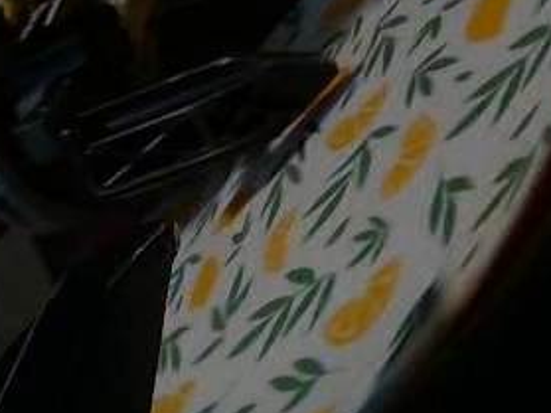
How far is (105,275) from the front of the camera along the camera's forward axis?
0.293ft

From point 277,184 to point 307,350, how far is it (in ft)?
0.20

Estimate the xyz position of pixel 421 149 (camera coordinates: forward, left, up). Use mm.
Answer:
(171, -32, 13)

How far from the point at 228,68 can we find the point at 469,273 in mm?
108

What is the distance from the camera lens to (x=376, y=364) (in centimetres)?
14.1

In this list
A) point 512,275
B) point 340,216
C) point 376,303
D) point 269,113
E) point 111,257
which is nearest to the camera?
point 111,257

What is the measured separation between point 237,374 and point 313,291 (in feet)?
0.09

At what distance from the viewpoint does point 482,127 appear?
154 mm

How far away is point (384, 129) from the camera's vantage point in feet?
0.62

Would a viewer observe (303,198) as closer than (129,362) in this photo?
No

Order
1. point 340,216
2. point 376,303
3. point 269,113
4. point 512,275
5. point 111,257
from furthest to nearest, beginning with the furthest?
1. point 269,113
2. point 340,216
3. point 376,303
4. point 512,275
5. point 111,257

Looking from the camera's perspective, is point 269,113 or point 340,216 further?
point 269,113

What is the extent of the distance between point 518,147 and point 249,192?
0.329 ft

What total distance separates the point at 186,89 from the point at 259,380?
0.272ft

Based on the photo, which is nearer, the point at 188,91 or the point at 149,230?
the point at 149,230

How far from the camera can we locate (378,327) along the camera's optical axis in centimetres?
14.8

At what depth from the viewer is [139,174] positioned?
231 mm

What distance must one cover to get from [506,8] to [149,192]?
0.12 meters

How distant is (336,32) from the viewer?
0.777ft

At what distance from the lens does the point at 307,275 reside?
0.18 meters

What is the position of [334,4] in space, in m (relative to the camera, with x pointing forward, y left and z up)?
(0.250, -0.019, 0.065)

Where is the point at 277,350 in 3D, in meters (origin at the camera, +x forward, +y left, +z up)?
(0.177, -0.001, -0.031)

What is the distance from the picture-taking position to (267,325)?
0.611ft
